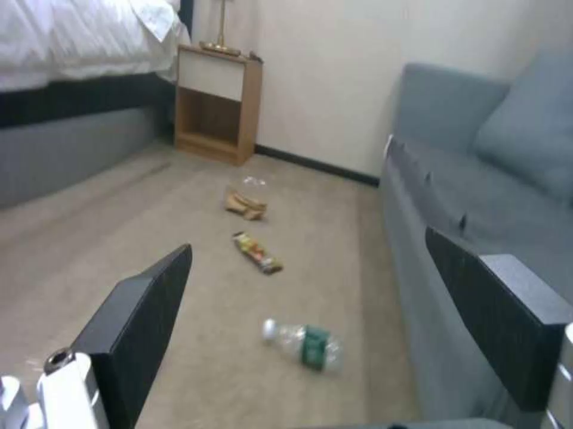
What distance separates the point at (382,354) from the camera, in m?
~0.723 m.
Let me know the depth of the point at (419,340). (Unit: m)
~0.647 m.
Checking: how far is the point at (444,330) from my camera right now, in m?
~0.521 m.
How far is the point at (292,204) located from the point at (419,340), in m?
~0.813 m.
